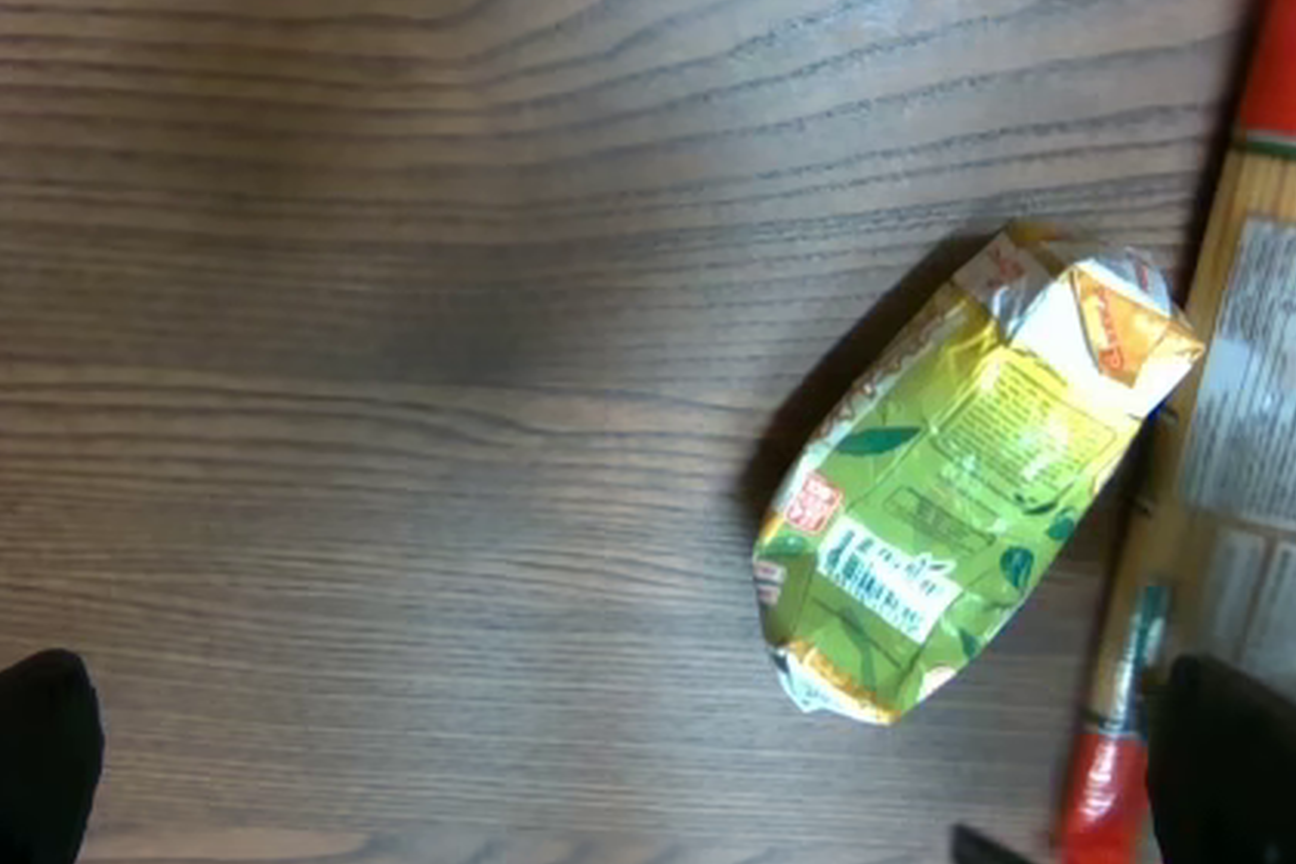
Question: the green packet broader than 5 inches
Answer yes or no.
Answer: No

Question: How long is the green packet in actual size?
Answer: 5.5 inches

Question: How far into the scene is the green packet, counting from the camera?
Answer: 9.6 inches

